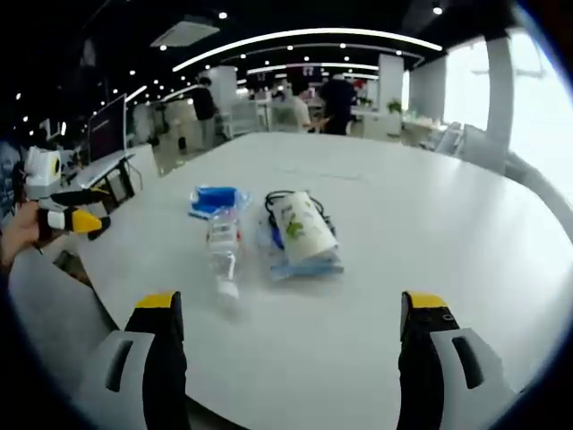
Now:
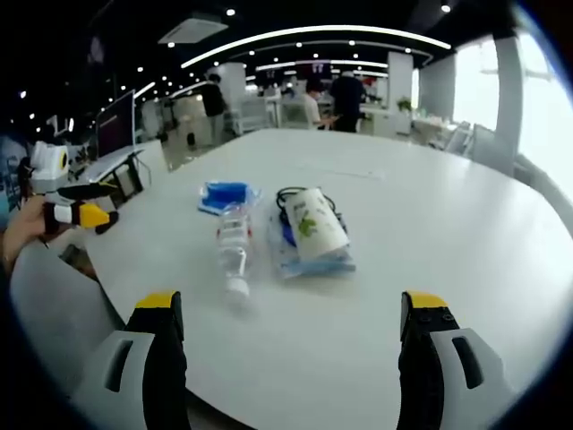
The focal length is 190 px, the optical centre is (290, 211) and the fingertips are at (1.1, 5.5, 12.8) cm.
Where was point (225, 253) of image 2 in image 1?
[214, 256]
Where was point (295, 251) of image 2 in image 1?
[283, 254]
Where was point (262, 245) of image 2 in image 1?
[252, 249]
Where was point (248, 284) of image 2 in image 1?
[237, 287]
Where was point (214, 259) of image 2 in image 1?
[204, 262]
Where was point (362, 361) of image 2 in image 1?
[354, 361]
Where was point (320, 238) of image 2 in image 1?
[307, 241]
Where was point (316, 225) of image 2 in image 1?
[303, 228]
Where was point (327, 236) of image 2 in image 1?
[314, 238]
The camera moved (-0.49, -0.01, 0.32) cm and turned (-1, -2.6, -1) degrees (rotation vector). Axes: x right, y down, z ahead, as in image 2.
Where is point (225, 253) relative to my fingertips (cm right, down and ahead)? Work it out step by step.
Match in image 1: (214, 256)
Lens distortion: small
Without the rotation = (214, 256) rotated by (1, 2.6, 1) degrees = (223, 251)
Disparity in x = 223 - 225 = -2 px, too small to triangulate
Depth by eye ≈ 22.9 cm
Right of the camera ≈ -8.3 cm
Down from the camera ≈ 5.4 cm
Offset = (right, down, depth) - fingertips = (-8.3, 5.4, 22.9) - (1.1, 5.5, 12.8) = (-9.4, -0.1, 10.1) cm
Between the fingers? no
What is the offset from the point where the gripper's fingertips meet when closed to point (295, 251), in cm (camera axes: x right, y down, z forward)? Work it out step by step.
Match in image 1: (283, 254)
Lens distortion: small
Without the rotation = (283, 254) rotated by (1, 2.6, 1) degrees = (291, 250)
Disparity in x = 291 - 295 = -4 px, too small to triangulate
Depth by eye ≈ 27.8 cm
Right of the camera ≈ 0.7 cm
Down from the camera ≈ 6.0 cm
Offset = (right, down, depth) - fingertips = (0.7, 6.0, 27.8) - (1.1, 5.5, 12.8) = (-0.4, 0.5, 15.0) cm
Between the fingers? no
